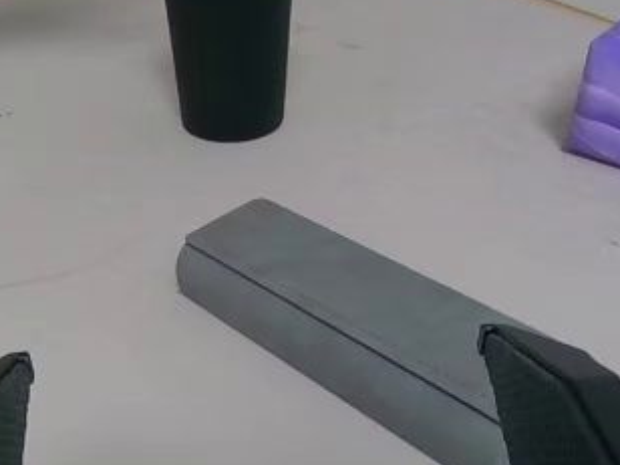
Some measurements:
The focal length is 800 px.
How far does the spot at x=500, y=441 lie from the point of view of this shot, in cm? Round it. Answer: I'd estimate 25 centimeters.
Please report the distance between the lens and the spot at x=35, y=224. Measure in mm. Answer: Its depth is about 384 millimeters.
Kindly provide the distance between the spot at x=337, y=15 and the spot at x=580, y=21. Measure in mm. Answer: Approximately 176 millimeters.
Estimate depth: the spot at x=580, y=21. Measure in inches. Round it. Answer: The depth is 25 inches.
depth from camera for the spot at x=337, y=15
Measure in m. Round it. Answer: Approximately 0.64 meters.
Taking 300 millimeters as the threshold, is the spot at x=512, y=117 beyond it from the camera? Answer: Yes.
